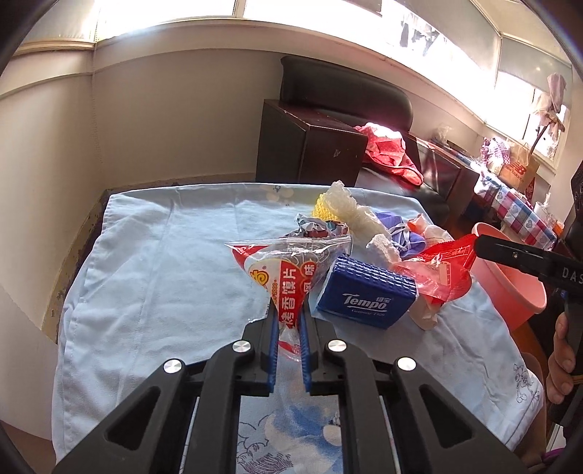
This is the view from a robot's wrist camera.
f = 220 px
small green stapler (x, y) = not in frame
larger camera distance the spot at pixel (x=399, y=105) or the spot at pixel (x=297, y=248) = spot at pixel (x=399, y=105)
